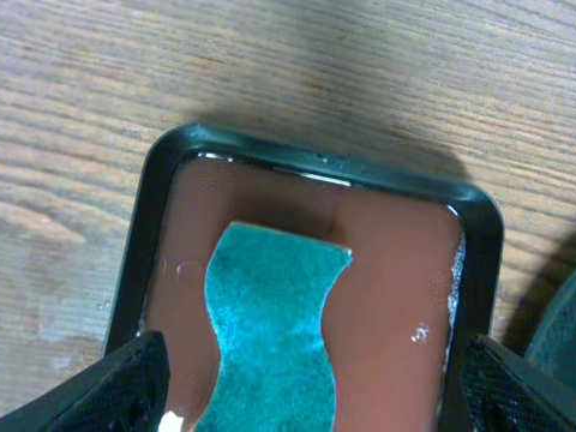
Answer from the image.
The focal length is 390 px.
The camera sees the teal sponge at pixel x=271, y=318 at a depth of 7.8 inches.
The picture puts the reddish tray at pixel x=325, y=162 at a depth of 8.3 inches.
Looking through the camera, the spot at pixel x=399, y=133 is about 9.7 inches away.
